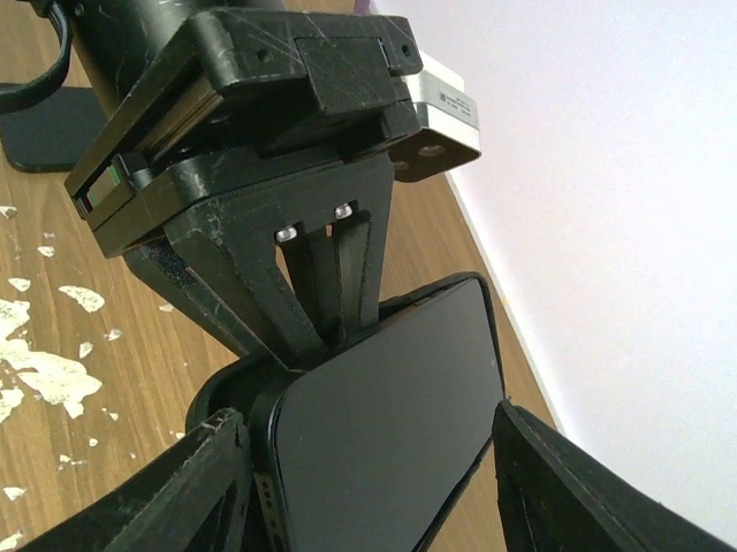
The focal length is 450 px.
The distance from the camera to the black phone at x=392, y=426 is 13.3 cm.
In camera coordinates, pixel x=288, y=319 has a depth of 11.3 cm.
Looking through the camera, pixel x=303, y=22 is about 8.9 cm away.
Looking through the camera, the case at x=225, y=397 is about 11.0 cm away.
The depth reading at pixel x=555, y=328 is 53.9 cm.
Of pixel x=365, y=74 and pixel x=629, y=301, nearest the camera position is pixel x=365, y=74.
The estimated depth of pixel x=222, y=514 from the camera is 8.1 cm.
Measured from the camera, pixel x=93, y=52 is 10.8 cm away.
